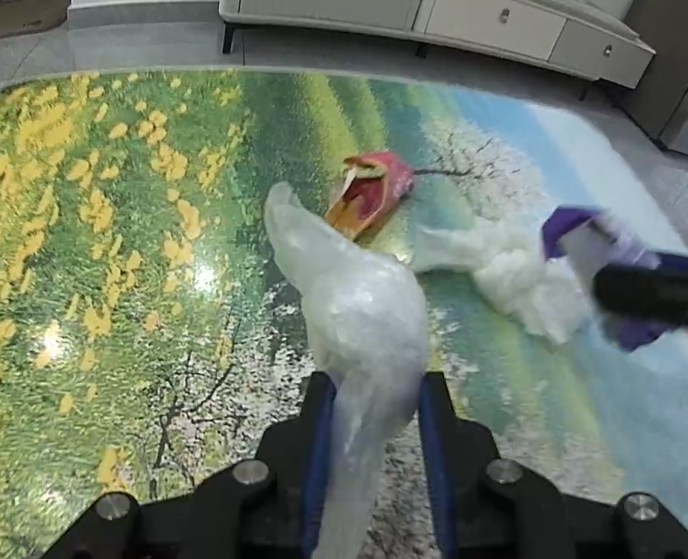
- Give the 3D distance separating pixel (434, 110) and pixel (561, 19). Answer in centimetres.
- 155.7 centimetres
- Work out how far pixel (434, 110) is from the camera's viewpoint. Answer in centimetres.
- 35.2 centimetres
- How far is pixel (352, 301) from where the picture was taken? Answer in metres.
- 0.112 metres
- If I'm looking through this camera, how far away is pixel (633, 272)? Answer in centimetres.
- 13.1 centimetres
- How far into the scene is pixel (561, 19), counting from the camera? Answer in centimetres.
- 140.6 centimetres
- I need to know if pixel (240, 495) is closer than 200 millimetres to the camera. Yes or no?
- yes
